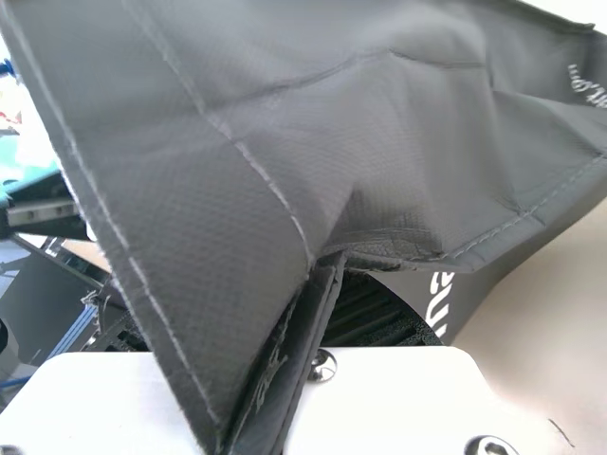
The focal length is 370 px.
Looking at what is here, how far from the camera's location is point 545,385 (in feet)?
1.011

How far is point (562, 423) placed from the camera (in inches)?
11.20

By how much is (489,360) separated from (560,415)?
73 millimetres

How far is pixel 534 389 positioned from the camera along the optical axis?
0.312 meters

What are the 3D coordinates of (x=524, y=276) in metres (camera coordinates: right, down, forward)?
(0.225, 0.051, 0.379)

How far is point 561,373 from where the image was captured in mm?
304

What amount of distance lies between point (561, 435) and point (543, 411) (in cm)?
1.9

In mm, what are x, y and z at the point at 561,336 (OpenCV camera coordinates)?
(224, 95, 320)

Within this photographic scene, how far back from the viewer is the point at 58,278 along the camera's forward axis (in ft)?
2.268

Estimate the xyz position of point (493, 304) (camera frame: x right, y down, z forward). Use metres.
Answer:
(0.198, 0.081, 0.387)

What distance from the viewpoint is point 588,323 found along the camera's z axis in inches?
12.22

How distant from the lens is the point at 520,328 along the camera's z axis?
0.352 metres

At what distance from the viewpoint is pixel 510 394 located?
32.4cm

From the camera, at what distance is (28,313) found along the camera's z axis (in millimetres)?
682
